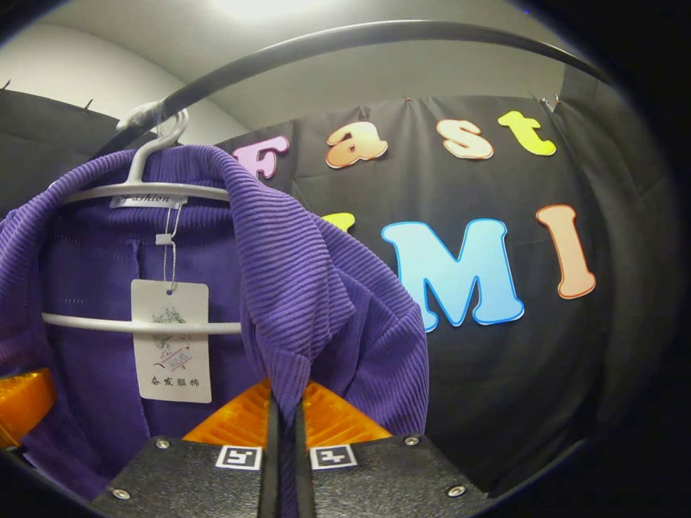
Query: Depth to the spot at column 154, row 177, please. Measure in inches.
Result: Maybe 5.2 inches.
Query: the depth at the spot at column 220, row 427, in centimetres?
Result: I'd estimate 7.5 centimetres.
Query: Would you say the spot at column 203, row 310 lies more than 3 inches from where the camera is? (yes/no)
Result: Yes.
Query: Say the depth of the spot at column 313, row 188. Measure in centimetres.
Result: Looks like 85.0 centimetres.
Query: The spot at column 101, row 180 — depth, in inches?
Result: Estimated at 4.2 inches.
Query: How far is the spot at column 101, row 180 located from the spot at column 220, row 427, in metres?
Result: Close to 0.180 metres.
